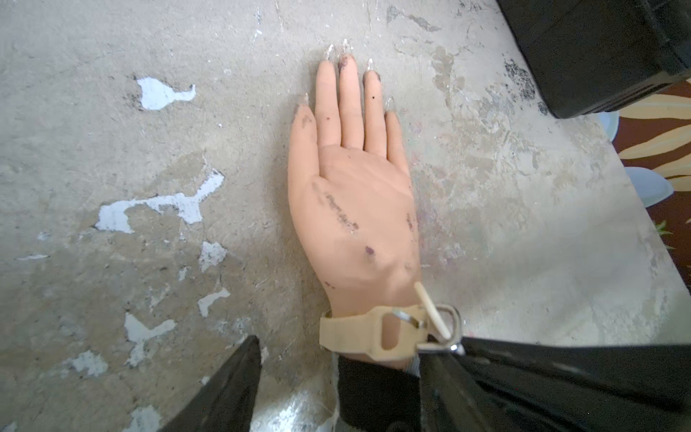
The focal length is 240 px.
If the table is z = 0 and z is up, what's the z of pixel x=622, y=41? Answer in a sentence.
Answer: It's 8.0 centimeters up.
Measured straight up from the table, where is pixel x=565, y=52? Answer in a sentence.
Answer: It's 4.0 centimeters up.
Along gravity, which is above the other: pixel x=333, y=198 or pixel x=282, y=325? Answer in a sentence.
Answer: Pixel x=333, y=198 is higher.
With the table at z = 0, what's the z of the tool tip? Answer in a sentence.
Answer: The tips are 5.6 centimeters up.
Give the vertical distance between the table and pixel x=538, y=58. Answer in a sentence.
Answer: It's 1.5 centimeters up.
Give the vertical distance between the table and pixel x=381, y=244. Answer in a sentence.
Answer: Its height is 4.5 centimeters.
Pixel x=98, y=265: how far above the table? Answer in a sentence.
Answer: Its height is 0.0 centimeters.
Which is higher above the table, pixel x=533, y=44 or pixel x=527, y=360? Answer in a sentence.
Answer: Pixel x=527, y=360 is higher.
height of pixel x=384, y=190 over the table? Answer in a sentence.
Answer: It's 3.5 centimeters up.
